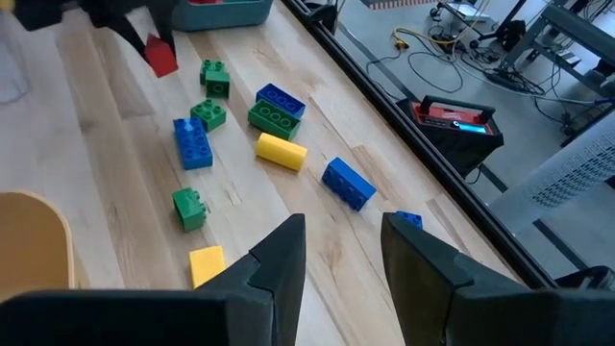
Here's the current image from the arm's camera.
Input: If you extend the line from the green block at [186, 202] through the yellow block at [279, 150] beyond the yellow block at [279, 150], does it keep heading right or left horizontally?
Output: right
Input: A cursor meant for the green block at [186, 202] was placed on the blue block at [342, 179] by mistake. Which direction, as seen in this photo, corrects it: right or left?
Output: left
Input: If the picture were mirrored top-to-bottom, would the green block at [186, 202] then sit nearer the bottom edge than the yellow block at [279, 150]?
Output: no
